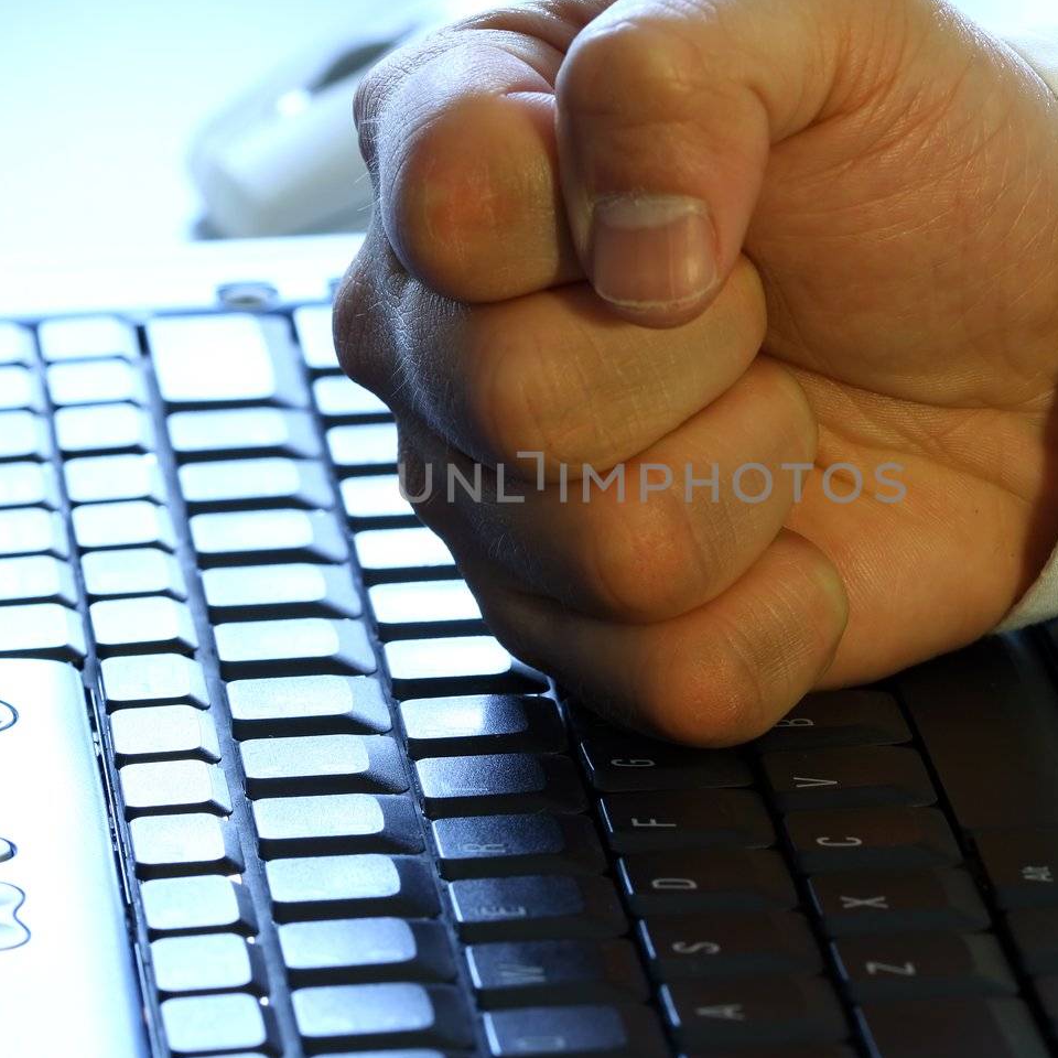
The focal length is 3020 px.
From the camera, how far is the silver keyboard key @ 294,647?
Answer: 32.4cm
